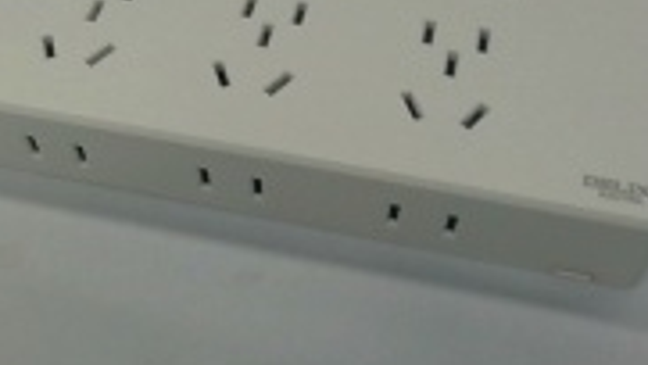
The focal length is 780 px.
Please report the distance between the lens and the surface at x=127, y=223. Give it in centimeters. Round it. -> 19
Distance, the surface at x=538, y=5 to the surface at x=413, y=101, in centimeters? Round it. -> 4
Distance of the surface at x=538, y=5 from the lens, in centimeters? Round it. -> 20
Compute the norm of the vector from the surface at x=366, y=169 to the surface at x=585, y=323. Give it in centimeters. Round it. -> 6
